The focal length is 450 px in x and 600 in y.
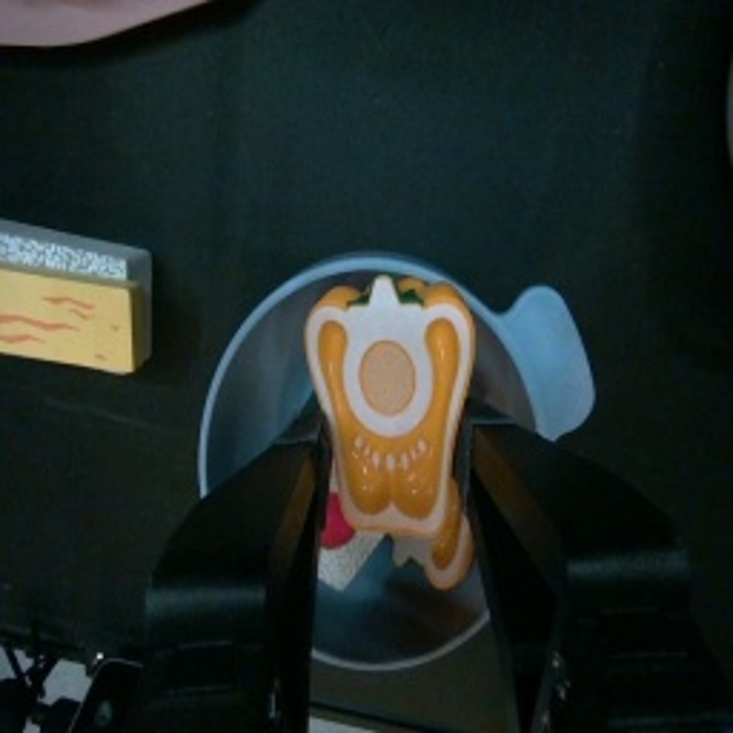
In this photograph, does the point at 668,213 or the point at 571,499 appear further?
the point at 668,213

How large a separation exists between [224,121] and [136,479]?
0.129m

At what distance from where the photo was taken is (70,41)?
16.3cm

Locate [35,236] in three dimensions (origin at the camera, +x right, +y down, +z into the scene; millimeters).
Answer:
(-123, -37, 166)

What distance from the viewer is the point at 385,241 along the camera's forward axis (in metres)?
0.174

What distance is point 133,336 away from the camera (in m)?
0.168

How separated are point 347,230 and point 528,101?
73 millimetres

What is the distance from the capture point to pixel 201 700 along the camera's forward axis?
0.065 m

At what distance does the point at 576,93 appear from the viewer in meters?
0.156

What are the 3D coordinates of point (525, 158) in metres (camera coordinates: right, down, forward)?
(0.058, -0.057, 0.163)

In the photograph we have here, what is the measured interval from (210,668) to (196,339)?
13.9 cm

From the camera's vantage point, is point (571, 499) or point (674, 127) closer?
point (571, 499)

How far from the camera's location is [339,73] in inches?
6.38

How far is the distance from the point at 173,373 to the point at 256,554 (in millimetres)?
141

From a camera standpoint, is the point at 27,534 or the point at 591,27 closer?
the point at 591,27

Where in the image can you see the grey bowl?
(545, 359)

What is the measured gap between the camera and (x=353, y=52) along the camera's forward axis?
0.160m

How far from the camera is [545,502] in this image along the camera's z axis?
8.2cm
